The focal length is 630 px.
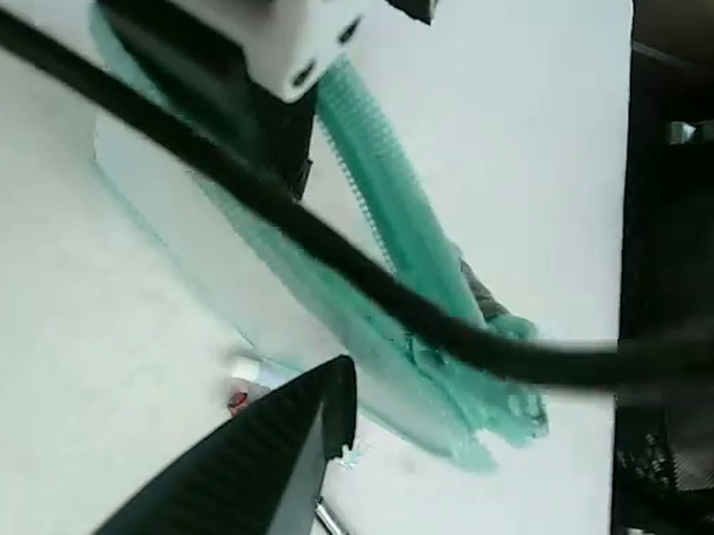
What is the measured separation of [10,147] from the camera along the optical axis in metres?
0.267

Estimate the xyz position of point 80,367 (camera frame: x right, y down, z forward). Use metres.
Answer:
(-0.121, 0.044, 0.284)

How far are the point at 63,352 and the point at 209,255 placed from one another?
0.245 ft

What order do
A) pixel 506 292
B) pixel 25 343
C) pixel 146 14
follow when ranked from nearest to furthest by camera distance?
1. pixel 146 14
2. pixel 25 343
3. pixel 506 292

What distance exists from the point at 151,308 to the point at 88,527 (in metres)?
0.101

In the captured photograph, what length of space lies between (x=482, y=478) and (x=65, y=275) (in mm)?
286

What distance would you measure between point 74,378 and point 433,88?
251 millimetres

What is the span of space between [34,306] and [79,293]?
18 millimetres

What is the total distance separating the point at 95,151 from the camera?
0.284m

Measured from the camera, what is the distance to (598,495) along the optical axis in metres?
0.482

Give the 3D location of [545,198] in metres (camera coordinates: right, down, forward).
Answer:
(0.132, -0.048, 0.436)

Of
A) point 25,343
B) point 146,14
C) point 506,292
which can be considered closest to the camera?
point 146,14

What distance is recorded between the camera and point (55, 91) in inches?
10.88

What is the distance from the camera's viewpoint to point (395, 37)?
0.366 meters

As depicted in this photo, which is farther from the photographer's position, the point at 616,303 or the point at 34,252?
the point at 616,303

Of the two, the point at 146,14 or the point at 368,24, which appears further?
the point at 368,24

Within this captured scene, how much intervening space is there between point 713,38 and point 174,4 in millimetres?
1354

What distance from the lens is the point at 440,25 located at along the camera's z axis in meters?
0.383

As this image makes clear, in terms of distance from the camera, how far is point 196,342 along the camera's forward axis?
1.022ft

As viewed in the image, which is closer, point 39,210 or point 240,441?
point 240,441

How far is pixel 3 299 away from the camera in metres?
0.267

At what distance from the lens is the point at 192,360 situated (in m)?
0.311

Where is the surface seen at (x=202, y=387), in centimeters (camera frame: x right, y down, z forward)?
(-7.6, 5.9, 31.4)
